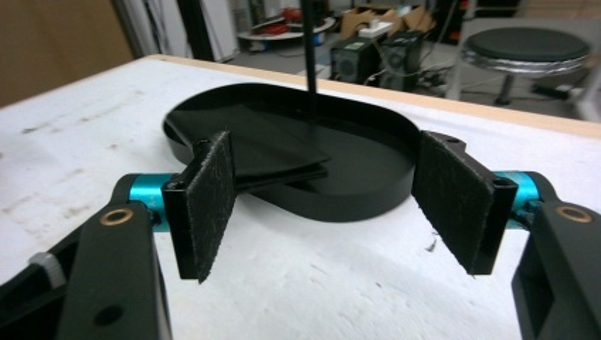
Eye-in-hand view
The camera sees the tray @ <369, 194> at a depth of twenty-three centimetres.
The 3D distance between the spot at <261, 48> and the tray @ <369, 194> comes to two hundred eighty-six centimetres.
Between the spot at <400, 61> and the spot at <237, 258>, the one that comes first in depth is the spot at <237, 258>.
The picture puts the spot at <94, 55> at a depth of one hundred sixty-six centimetres.
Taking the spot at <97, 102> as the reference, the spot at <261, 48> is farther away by two hundred thirty-two centimetres.
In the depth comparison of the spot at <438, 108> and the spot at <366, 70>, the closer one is the spot at <438, 108>.
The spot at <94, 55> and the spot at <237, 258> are one hundred ninety-two centimetres apart.
